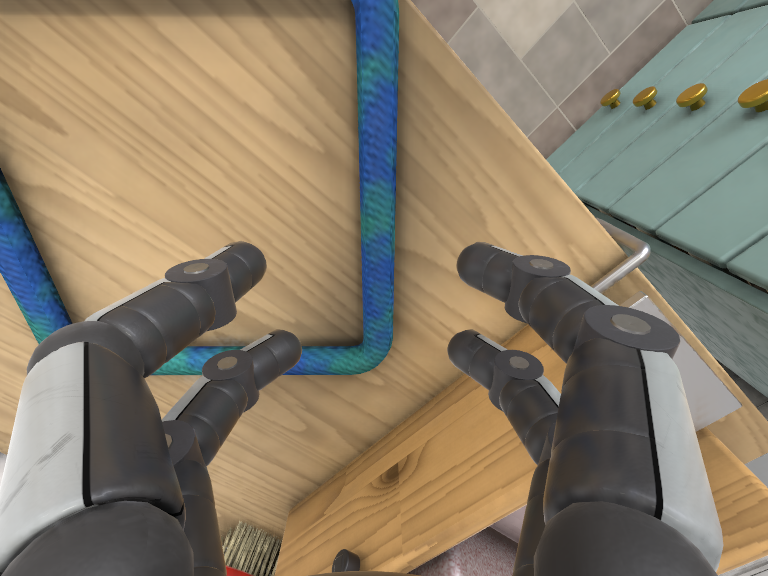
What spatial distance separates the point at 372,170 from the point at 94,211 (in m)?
0.219

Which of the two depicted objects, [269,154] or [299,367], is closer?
[269,154]

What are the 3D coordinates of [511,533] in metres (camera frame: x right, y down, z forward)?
(0.107, 0.207, 0.301)

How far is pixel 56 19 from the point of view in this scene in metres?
0.221

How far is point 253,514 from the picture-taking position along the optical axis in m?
0.455

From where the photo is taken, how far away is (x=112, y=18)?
221mm

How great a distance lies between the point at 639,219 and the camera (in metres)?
0.546

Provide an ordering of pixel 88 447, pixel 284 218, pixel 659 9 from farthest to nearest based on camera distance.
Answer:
pixel 659 9 → pixel 284 218 → pixel 88 447

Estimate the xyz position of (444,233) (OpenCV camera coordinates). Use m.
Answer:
(0.048, -0.044, 0.287)

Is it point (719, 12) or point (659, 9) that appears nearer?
point (719, 12)

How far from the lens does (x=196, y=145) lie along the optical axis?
255 mm

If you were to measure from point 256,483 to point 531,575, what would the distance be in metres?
0.439

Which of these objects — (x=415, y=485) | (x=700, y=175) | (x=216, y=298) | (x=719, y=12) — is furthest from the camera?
(x=719, y=12)

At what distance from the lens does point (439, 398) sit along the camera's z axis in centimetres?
35.4

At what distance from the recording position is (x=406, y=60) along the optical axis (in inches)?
9.17

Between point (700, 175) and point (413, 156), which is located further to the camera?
point (700, 175)

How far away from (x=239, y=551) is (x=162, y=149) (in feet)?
1.527

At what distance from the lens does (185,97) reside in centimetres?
24.1

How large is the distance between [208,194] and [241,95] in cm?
7.6

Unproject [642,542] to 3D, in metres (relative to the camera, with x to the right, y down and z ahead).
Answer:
(0.027, 0.027, 0.038)

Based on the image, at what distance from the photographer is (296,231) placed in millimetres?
285

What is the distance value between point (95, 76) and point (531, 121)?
96.1 cm

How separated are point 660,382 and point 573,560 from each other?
0.036 meters
